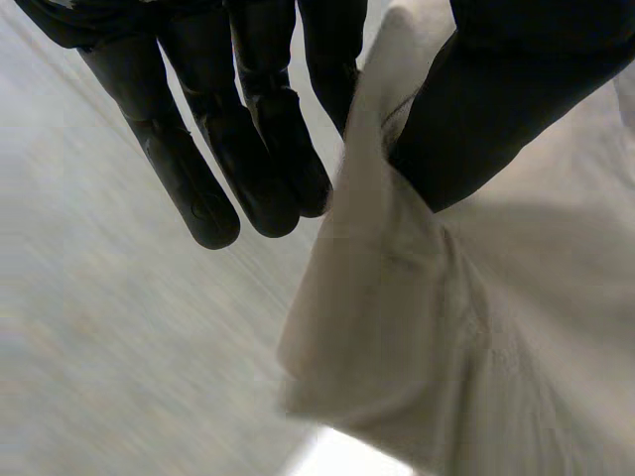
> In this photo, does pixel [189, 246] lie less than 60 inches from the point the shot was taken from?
yes
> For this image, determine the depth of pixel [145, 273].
25 inches
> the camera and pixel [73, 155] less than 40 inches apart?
yes
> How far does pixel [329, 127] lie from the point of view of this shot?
31 inches
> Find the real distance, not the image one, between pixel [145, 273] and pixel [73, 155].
9 inches
